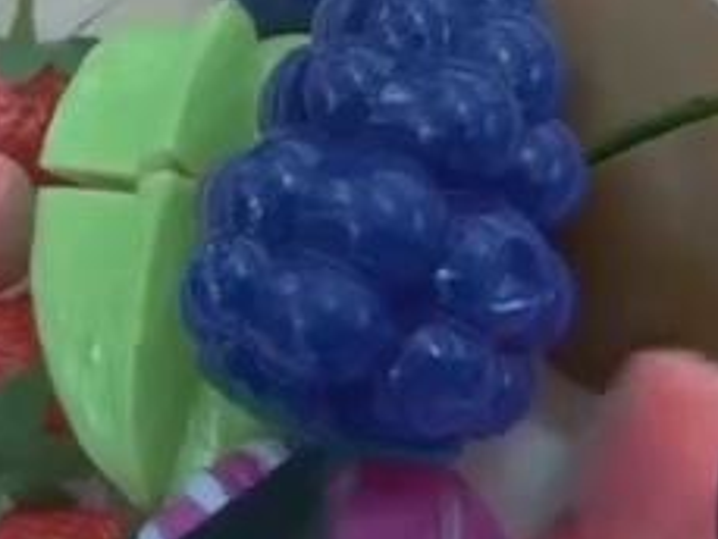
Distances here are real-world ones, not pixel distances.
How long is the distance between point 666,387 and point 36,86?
4.37 inches

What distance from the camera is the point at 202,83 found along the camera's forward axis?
6.12 inches

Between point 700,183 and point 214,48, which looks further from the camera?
point 214,48

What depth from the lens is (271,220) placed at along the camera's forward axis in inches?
4.41

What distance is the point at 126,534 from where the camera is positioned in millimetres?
153

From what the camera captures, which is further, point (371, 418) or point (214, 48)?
point (214, 48)

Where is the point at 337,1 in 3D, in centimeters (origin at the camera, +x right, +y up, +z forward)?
(-0.2, 3.2, 12.5)

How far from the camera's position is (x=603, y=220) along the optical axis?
0.442ft

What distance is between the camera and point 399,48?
117mm

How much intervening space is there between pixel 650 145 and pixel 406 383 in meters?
0.050

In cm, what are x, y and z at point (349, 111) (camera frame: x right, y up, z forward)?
(-0.1, 1.7, 11.4)

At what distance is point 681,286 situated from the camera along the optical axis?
0.437ft

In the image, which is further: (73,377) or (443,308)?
(73,377)

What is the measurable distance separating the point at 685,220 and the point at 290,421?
0.189ft

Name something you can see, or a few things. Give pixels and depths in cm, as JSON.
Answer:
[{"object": "brown kiwi", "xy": [700, 183], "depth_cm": 13.2}]

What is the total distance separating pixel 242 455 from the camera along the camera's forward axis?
13.6 centimetres

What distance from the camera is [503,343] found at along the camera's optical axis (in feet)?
0.365
